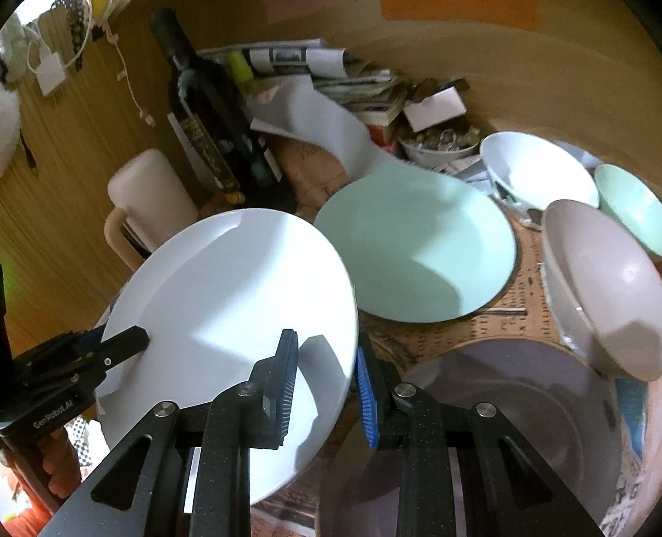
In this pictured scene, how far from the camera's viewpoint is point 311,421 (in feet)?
0.316

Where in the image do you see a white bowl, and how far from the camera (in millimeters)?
[533, 171], 239 millimeters

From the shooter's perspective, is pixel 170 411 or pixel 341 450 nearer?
pixel 170 411

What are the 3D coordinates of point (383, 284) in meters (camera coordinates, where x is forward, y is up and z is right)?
(0.211, -0.013, 0.042)

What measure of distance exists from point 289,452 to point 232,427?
47 millimetres

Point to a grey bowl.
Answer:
(603, 290)

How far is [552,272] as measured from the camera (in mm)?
116

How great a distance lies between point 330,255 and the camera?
13.5cm

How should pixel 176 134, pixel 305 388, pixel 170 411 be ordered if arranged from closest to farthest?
pixel 170 411 < pixel 305 388 < pixel 176 134

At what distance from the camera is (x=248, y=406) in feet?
0.228

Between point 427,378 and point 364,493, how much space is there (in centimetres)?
7.5

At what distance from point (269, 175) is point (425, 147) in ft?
0.590

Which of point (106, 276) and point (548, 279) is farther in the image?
point (106, 276)

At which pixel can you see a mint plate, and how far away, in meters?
[416,250], 0.227 meters

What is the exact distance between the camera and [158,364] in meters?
0.150

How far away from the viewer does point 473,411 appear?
65 millimetres

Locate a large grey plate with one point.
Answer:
(547, 420)

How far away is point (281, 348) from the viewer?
0.101m

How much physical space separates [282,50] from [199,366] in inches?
11.87

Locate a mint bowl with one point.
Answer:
(633, 207)

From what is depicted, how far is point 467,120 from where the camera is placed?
0.905ft

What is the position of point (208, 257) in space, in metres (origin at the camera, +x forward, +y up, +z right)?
(0.182, 0.008, -0.089)
